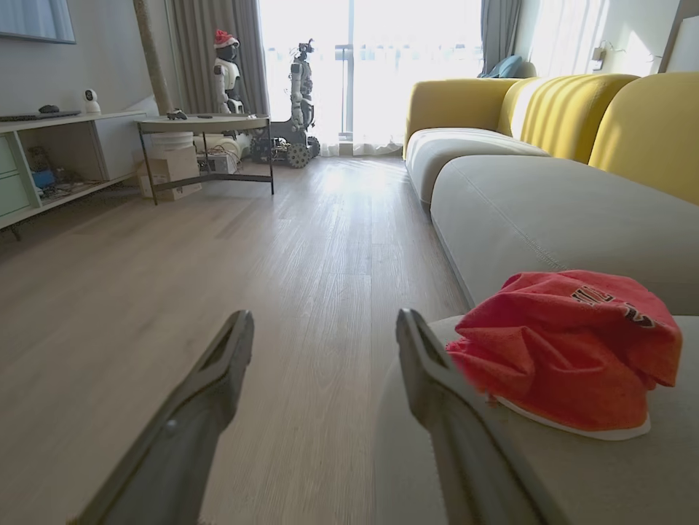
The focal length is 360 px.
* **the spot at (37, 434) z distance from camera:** 68.5 centimeters
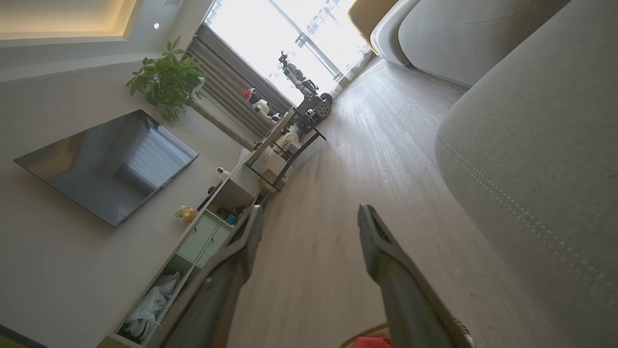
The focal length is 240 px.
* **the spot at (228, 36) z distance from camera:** 389.9 centimeters
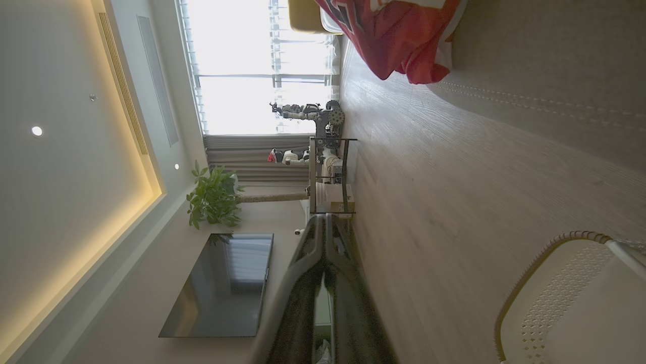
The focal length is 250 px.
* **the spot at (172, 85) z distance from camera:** 388.9 centimeters
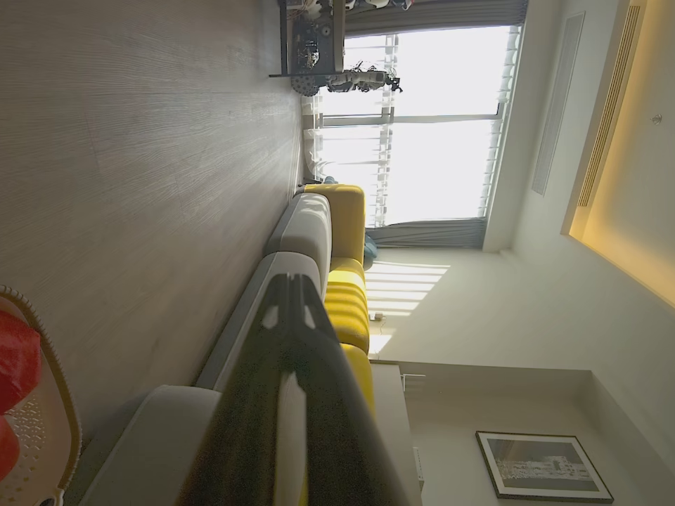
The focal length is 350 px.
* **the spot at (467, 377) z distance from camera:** 269.8 centimeters
